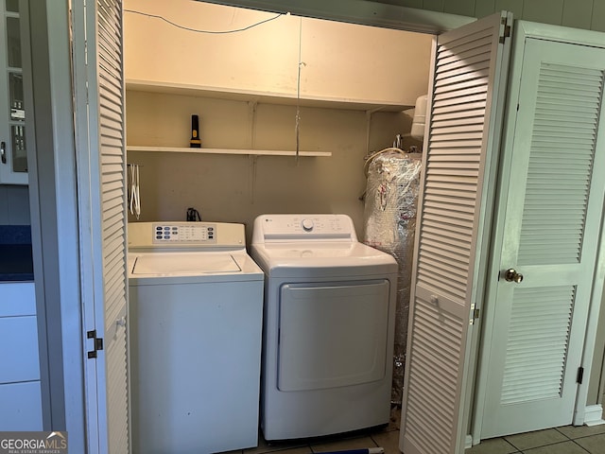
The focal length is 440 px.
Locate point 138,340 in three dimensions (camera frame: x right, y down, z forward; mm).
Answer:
(-725, 503, 1925)

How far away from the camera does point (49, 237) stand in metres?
1.29

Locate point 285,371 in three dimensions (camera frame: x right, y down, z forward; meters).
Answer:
(-0.08, 0.71, 2.14)

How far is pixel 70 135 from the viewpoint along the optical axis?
1190mm

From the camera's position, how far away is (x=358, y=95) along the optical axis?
9.63 ft

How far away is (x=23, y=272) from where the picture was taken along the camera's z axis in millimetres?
1440

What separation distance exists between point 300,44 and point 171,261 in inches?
61.4

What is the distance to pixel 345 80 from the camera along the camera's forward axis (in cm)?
289

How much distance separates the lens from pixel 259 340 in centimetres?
210

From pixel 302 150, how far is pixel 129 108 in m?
1.08

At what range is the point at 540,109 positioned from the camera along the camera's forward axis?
77.0 inches

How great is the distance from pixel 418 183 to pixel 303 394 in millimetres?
1317

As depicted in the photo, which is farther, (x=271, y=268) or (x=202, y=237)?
(x=202, y=237)

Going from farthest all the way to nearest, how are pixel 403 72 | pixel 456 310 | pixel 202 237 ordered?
pixel 403 72
pixel 202 237
pixel 456 310

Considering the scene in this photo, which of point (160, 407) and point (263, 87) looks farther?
point (263, 87)

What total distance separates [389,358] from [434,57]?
4.99 feet

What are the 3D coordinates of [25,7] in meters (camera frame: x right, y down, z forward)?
(-0.75, -0.60, 1.19)

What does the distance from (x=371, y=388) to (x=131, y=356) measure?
1.22 meters

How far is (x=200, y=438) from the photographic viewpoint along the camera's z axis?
2.10 meters

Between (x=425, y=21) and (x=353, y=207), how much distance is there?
4.80 ft

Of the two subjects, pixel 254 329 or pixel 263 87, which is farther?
pixel 263 87

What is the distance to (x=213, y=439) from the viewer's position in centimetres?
212

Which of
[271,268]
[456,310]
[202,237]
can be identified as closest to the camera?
[456,310]
